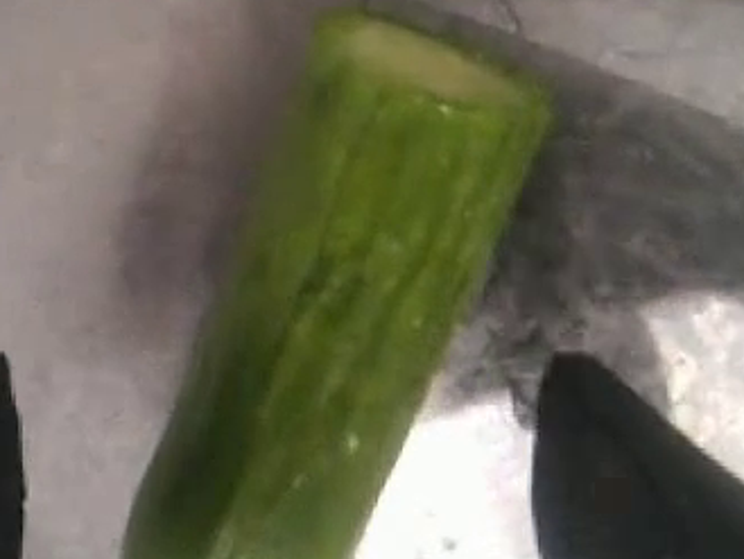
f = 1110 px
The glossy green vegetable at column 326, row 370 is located 1.5 cm from the end effector's fingertips.
